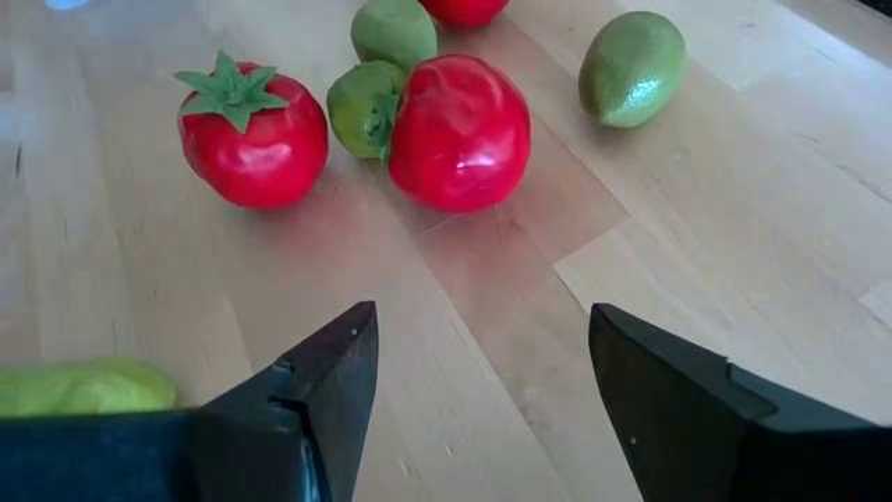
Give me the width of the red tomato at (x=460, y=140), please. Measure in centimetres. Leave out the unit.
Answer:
5.8
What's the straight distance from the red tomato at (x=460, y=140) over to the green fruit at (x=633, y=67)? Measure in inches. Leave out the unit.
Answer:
3.8
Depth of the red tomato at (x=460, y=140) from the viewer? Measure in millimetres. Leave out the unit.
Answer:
184
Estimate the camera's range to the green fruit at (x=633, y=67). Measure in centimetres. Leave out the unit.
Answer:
21.2
